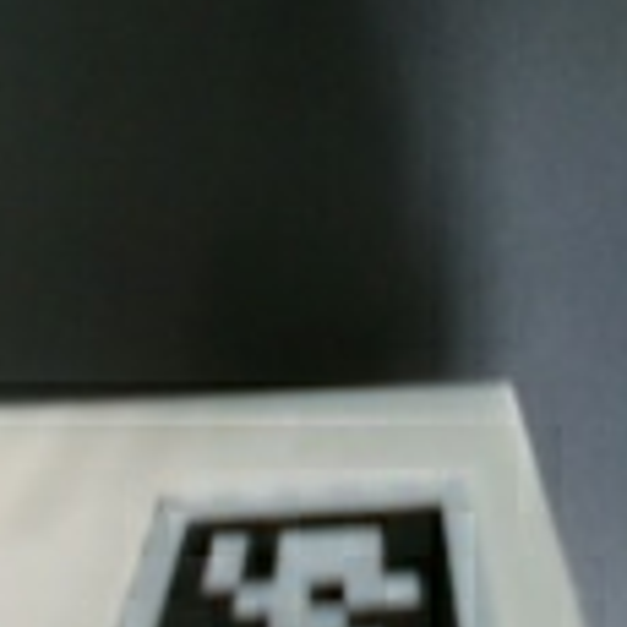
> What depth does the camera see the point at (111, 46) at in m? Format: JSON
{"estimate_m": 0.092}
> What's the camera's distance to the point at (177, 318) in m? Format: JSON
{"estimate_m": 0.095}
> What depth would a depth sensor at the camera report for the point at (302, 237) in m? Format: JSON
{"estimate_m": 0.093}
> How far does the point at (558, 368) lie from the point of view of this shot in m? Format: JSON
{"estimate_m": 0.094}
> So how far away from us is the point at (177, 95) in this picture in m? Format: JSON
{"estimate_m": 0.092}
